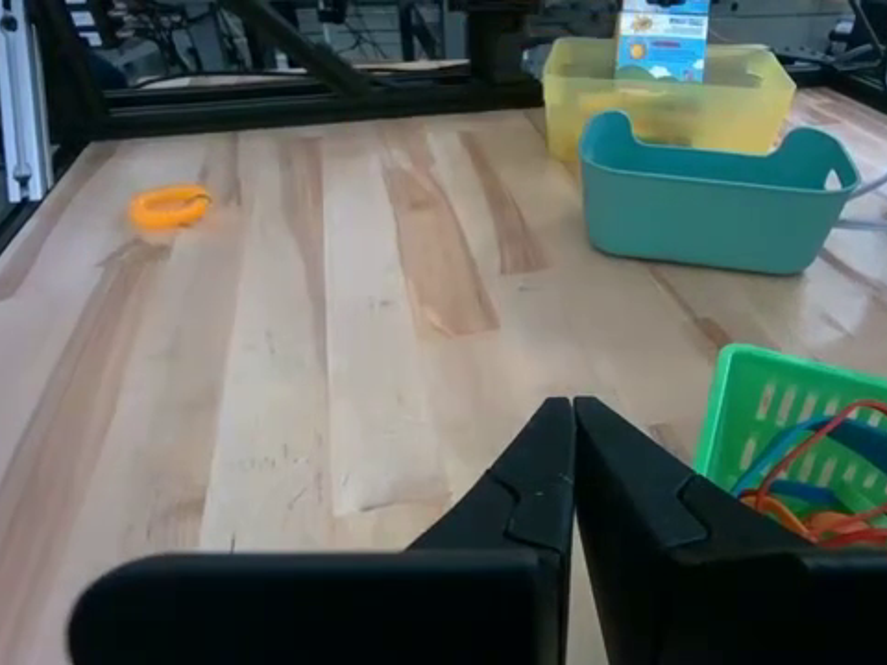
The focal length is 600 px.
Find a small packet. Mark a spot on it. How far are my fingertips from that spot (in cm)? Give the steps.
Where the fingertips would meet: at (583, 429), depth ≈ 10.9 cm
Small packet: at (662, 43), depth ≈ 49.8 cm
Ahead = object depth − fingertip depth = 49.8 − 10.9 = 38.9 cm
Right of the fingertips ≈ 10.4 cm
Down from the fingertips ≈ -25.5 cm
Straight-line distance = √(ahead² + right² + down²) = √(38.9² + 10.4² + (-25.5)²) = 47.7 cm
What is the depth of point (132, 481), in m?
0.232
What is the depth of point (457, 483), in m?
0.236
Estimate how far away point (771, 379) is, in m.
0.212
